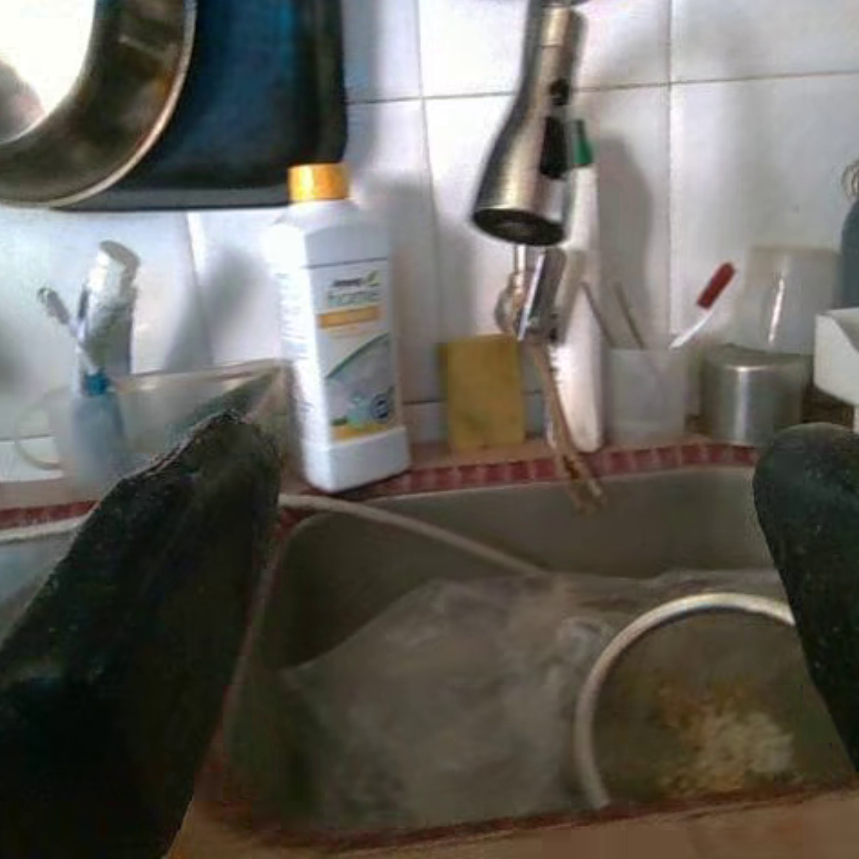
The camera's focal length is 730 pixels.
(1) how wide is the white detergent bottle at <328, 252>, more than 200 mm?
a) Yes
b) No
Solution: b
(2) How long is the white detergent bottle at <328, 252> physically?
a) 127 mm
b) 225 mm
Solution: b
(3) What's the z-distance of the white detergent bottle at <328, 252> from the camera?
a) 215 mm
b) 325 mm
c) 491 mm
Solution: c
